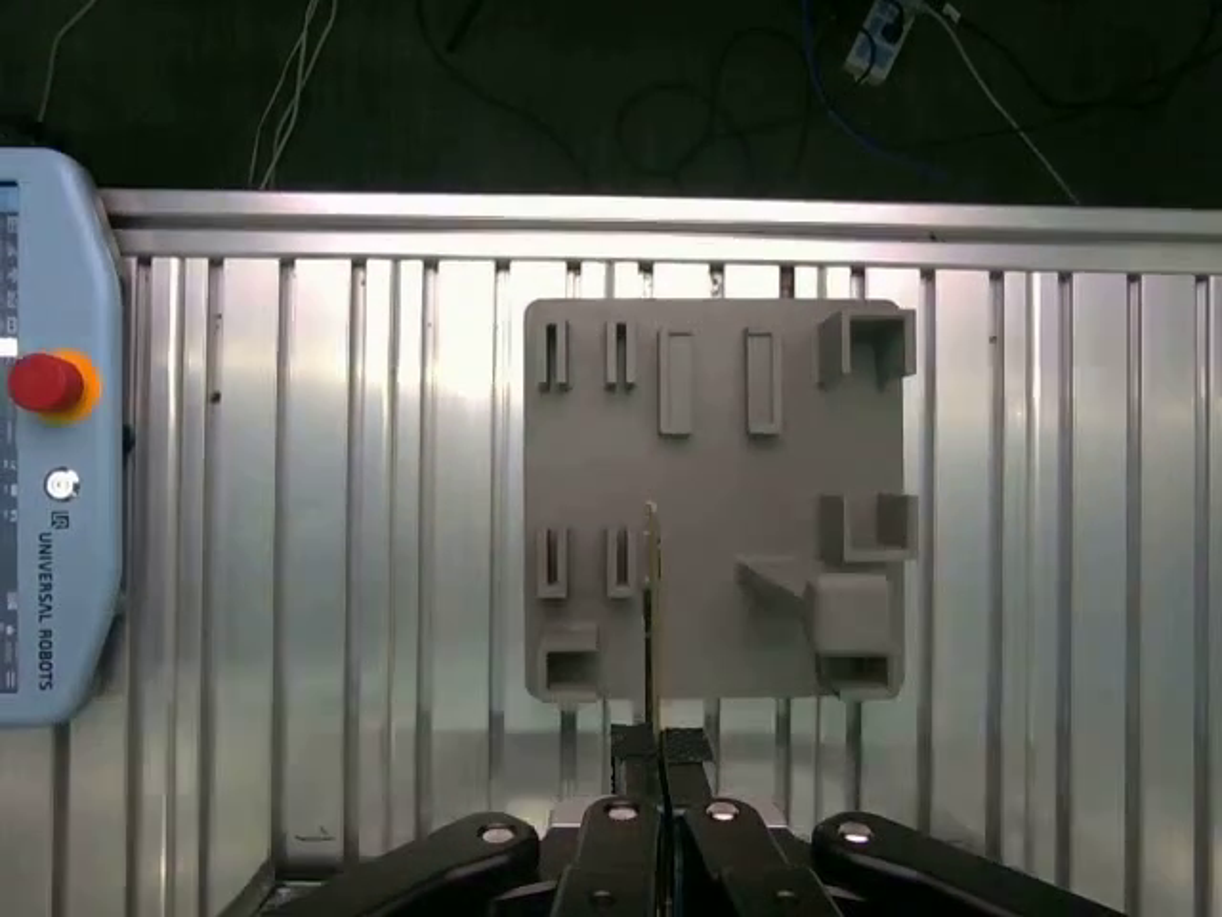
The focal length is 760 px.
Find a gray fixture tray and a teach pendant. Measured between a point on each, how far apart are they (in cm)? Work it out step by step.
Gray fixture tray: at (716, 469), depth ≈ 41.2 cm
Teach pendant: at (58, 497), depth ≈ 37.9 cm
Gap across the image ≈ 33.8 cm
Depth gap = 41.2 − 37.9 = 3.3 cm
Distance = √(gap across the image² + depth gap²) = √(33.8² + 3.3²) = 34.0 cm
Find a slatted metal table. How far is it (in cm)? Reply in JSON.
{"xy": [1070, 575], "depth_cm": 42.3}
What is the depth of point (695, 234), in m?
0.426
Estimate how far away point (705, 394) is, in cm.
41.3
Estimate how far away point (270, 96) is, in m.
1.258
